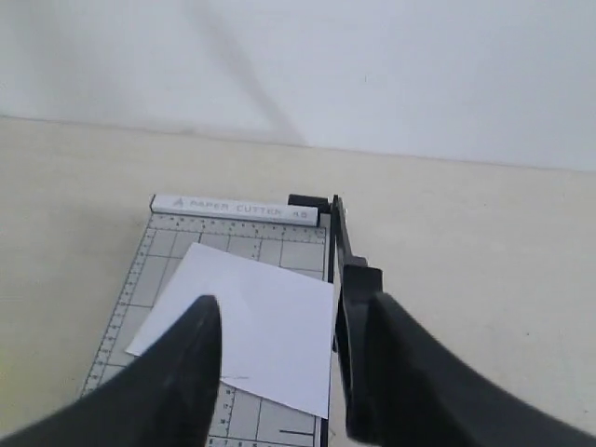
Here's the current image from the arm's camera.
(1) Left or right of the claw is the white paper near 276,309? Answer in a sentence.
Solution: The lateral correction needed for the white paper near 276,309 is to the left.
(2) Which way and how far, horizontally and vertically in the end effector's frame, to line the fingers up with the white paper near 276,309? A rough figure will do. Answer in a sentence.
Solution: To center the white paper near 276,309 on the tool axis, the gripper moves 0.01 meters left and 0.15 meters down.
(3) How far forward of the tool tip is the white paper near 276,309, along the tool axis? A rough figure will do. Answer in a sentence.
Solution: Counting only the direction the gripper points, the white paper near 276,309 is ahead of the jaw tips by 0.23 meters.
